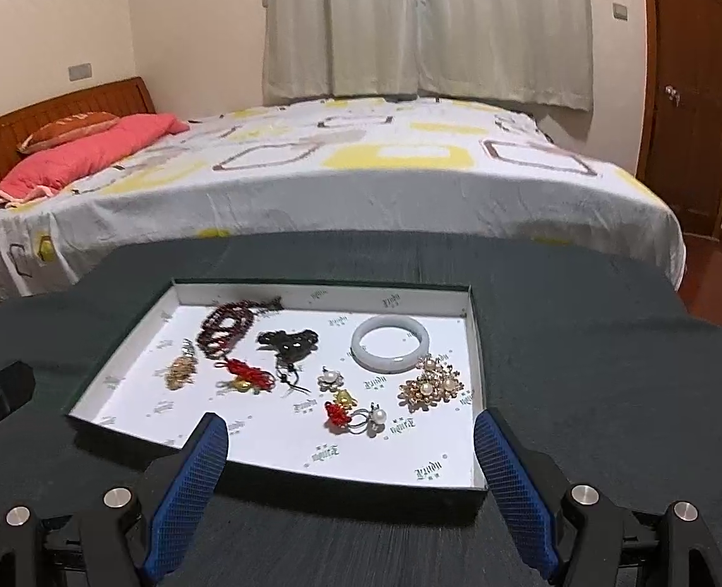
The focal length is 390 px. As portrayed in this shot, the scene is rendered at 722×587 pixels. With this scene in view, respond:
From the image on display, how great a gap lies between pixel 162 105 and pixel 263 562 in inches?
96.94

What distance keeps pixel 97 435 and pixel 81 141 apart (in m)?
1.39

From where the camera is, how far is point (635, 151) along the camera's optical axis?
1645mm

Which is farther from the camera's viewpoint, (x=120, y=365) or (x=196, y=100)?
(x=196, y=100)

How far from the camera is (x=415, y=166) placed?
58.0cm

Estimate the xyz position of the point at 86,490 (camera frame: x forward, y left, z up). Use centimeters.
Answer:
(21.4, 21.2, -14.9)

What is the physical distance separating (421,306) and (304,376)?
0.430 feet

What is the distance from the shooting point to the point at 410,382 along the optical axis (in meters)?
0.29

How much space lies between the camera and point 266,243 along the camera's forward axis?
0.58 m

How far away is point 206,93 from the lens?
1.88 m

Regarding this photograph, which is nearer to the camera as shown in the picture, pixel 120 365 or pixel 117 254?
pixel 120 365

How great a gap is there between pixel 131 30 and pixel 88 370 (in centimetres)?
241.7

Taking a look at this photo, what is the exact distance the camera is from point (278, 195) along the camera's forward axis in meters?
0.62

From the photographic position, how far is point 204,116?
1.95m

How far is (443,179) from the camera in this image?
0.56 m

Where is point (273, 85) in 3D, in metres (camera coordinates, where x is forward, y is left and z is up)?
(1.773, 0.442, 1.086)

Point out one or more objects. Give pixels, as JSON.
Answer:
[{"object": "jewelry tray", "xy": [471, 352]}]

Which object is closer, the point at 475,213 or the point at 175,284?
the point at 175,284
